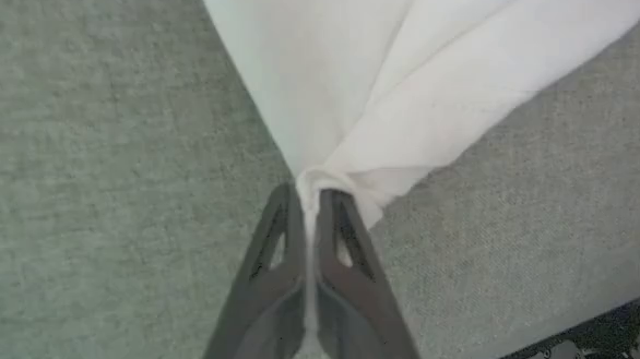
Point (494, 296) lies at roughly 16.0 cm from the camera.
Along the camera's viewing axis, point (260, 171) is 11.1 cm out.
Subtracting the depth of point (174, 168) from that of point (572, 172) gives 5.7 cm.
